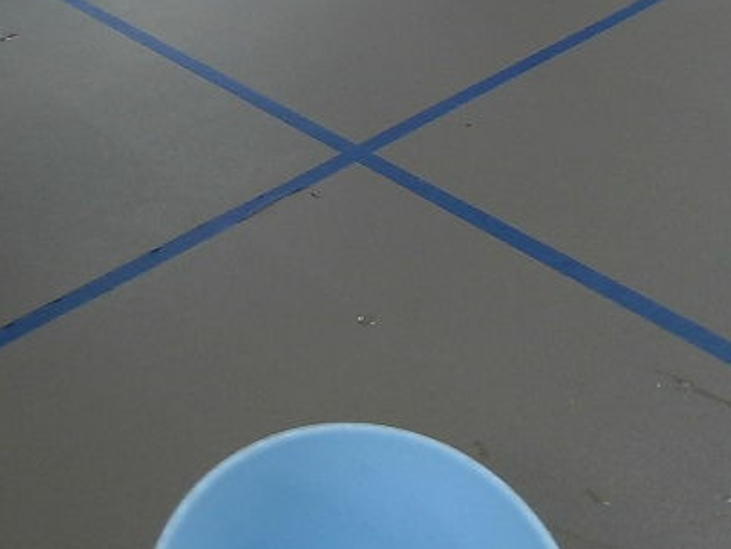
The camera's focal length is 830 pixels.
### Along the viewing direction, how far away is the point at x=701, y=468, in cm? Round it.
26 cm

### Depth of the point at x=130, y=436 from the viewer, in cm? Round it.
27 cm

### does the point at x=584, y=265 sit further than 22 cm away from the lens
Yep

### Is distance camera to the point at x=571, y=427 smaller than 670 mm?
Yep

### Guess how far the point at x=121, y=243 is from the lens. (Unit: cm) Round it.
35 cm

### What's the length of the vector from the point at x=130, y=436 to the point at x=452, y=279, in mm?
136 mm

